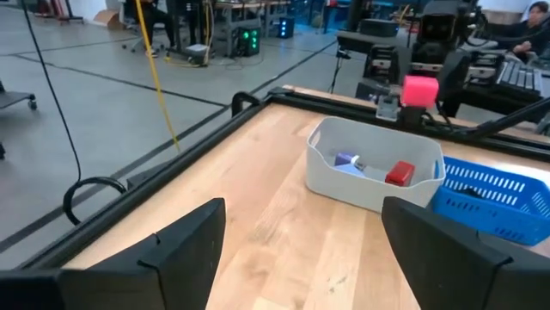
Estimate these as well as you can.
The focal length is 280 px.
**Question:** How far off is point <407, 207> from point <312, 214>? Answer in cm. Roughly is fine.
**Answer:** 32 centimetres

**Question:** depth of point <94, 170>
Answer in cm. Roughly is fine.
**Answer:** 180 centimetres

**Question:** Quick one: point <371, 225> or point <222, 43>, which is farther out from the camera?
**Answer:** point <222, 43>

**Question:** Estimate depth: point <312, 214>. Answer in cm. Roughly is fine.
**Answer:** 40 centimetres

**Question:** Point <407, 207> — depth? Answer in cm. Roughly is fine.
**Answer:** 9 centimetres

